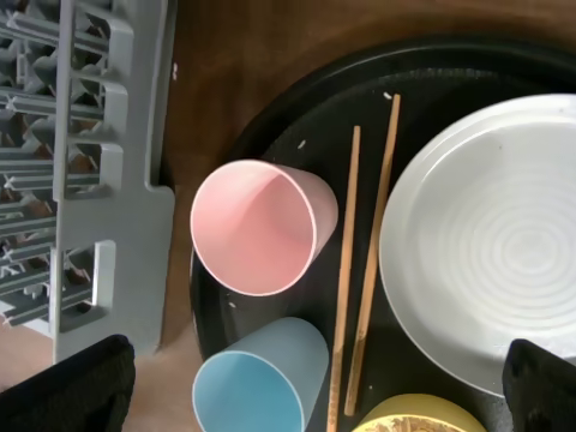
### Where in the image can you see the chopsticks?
(347,264)

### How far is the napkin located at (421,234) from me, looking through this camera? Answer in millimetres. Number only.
Not in the image.

